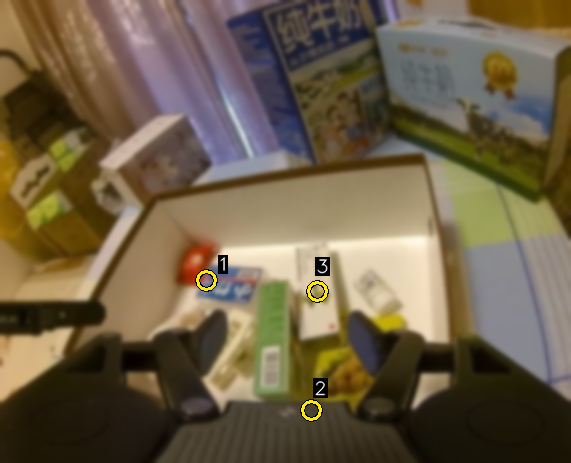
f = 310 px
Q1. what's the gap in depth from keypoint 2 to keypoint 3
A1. 25.0 centimeters farther.

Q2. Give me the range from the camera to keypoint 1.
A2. It's roughly 37.1 centimeters from the lens.

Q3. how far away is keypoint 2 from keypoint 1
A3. Somewhere around 33.2 centimeters.

